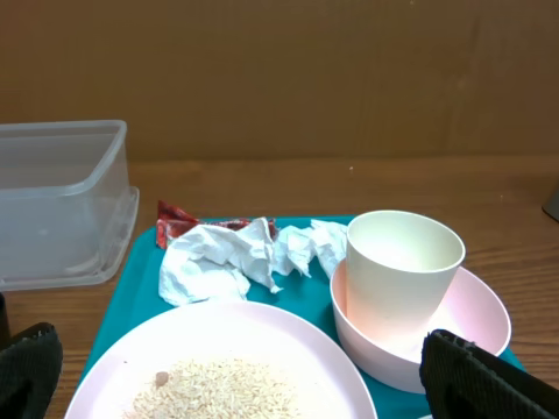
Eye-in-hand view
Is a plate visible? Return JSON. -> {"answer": true}
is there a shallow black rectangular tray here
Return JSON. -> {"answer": false}
